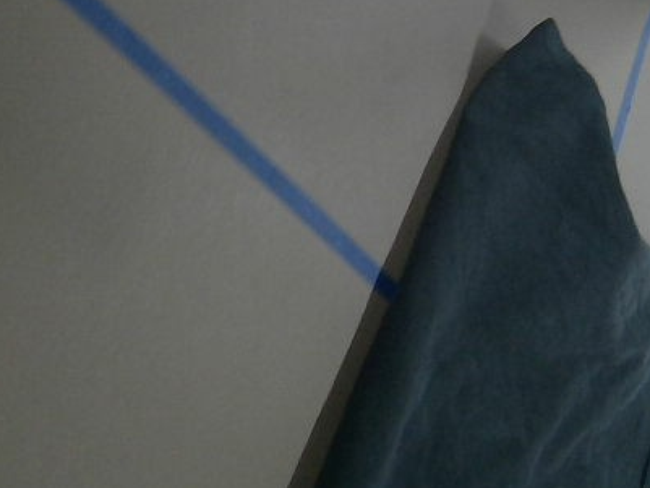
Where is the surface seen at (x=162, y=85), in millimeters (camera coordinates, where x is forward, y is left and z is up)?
(250, 53, 52)

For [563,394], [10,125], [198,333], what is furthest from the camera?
[563,394]

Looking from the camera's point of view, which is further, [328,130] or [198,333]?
[328,130]

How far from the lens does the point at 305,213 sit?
11.35 inches

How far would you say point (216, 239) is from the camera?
25.9 centimetres

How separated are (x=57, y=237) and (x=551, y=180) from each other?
28.0 centimetres

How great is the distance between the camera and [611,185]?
449 millimetres

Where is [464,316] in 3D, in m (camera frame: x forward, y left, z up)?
(0.349, -0.065, -0.034)

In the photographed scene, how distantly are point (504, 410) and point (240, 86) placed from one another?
0.199m

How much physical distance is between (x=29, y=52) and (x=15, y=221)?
1.94 inches

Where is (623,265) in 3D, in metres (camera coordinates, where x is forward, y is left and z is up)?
(0.463, -0.186, -0.013)

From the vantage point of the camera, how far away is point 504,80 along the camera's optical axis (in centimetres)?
38.4

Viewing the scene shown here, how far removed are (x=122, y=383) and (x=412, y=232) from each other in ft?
0.490

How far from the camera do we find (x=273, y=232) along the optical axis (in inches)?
10.90

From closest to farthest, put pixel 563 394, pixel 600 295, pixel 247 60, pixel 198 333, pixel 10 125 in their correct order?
pixel 10 125, pixel 198 333, pixel 247 60, pixel 563 394, pixel 600 295

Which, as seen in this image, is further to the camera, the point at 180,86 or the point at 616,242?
the point at 616,242

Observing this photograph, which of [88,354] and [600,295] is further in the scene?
[600,295]

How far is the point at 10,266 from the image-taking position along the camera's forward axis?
0.695ft

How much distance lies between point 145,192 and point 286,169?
2.38 inches

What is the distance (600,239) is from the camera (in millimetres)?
444

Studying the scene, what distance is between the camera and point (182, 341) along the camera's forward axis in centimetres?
24.7

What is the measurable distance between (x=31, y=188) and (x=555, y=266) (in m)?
0.283

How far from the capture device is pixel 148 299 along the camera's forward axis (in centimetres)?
24.0
